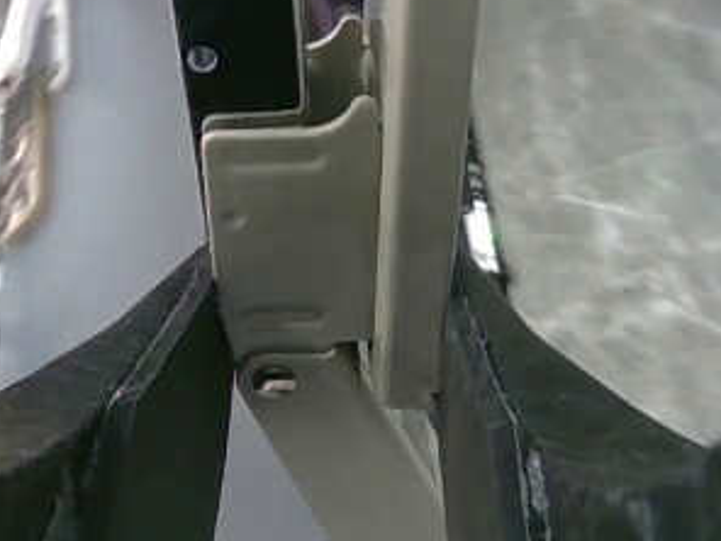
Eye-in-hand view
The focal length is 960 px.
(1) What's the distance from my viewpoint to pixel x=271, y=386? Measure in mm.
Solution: 139 mm
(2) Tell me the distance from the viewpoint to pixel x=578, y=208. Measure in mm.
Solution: 352 mm
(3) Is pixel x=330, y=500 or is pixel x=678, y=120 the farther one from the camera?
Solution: pixel x=678, y=120
